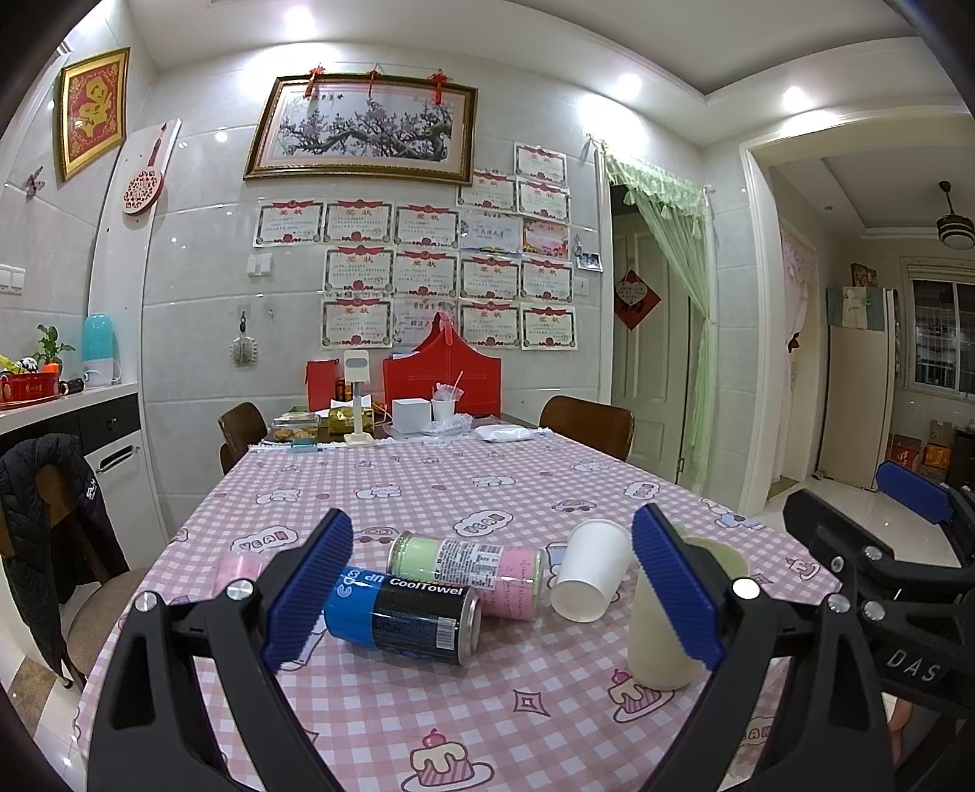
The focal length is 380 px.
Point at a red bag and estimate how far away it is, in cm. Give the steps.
Location: (442, 372)
Edges: (383, 361), (501, 366)
Apparent size = sqrt((501 - 383)^2 + (366 - 361)^2) = 118 px
Physical size: about 41.6 cm
Depth = focal length * physical size / apparent size = 380 * 41.6 / 118 = 134.0 cm
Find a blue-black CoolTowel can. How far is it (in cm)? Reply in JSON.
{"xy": [403, 616], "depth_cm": 23.1}
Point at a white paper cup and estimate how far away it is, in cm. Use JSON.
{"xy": [592, 573], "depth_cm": 29.3}
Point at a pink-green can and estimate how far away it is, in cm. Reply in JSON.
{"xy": [470, 567], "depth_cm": 29.4}
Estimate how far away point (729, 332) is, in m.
1.973
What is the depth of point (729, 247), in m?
1.866
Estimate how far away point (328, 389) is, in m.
1.180
